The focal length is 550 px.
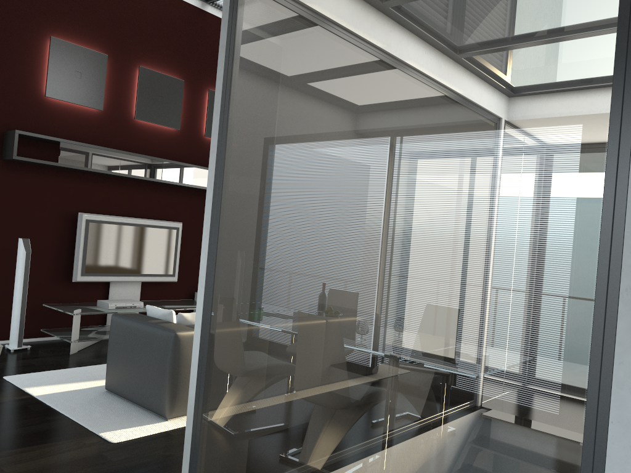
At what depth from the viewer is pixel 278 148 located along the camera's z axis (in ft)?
7.68

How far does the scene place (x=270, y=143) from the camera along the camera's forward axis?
237cm

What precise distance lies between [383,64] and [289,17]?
0.58 meters

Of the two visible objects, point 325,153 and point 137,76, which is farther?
point 137,76

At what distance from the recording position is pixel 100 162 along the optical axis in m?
6.35

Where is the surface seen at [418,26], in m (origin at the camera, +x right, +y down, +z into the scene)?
(0.36, -0.74, 1.92)

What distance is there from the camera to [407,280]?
1.89 metres

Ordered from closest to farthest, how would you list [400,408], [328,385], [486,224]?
[486,224], [400,408], [328,385]

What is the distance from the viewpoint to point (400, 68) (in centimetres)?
196

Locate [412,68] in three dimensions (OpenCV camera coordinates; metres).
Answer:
(0.34, -0.59, 1.93)

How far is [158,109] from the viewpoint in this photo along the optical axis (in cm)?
716

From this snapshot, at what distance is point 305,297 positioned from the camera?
2187 mm

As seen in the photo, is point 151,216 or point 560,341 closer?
point 560,341

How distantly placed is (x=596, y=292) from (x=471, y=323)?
0.38 m

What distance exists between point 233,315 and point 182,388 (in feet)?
6.05

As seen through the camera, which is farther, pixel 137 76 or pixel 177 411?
pixel 137 76

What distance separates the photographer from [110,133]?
6.74 meters

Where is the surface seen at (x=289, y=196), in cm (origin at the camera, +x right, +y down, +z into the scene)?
(-11, -17, 228)

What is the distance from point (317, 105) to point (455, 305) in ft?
3.21

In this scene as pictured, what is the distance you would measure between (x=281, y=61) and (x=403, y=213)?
36.7 inches

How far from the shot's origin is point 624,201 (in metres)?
1.46

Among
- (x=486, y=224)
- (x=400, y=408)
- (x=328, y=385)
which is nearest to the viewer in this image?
(x=486, y=224)

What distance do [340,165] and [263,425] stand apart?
3.70 ft
